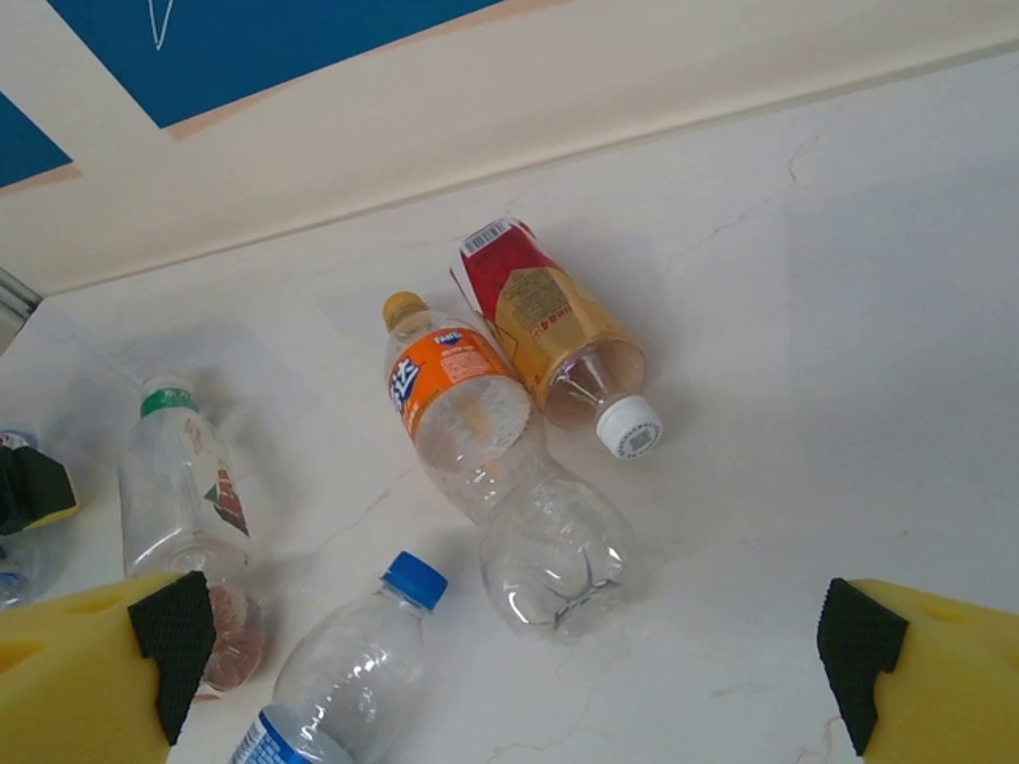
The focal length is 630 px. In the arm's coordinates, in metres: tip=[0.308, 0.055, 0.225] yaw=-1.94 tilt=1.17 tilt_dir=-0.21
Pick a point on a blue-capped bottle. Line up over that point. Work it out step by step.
Blue-capped bottle: at (347, 685)
Spot straight below the gripper: below the picture
Offset right in the picture ~ -0.152 m
Offset up in the picture ~ 0.039 m
Picture right, in the arm's axes = (cos(yaw), sin(yaw)) = (cos(-1.94), sin(-1.94)) = (-0.361, -0.933)
Picture up, in the arm's axes = (-sin(yaw), cos(yaw)) = (0.933, -0.361)
Move = offset right * picture right + offset up * picture up = -0.152 * (-0.361, -0.933) + 0.039 * (0.933, -0.361) = (0.091, 0.128) m
Target = tip + move = (0.308, 0.055) + (0.091, 0.128) = (0.399, 0.183) m
Distance to move = sqrt(0.091**2 + 0.128**2) = 0.157 m
Lined up before the move (within 0.02 m)? 0.157 >= 0.02, so no
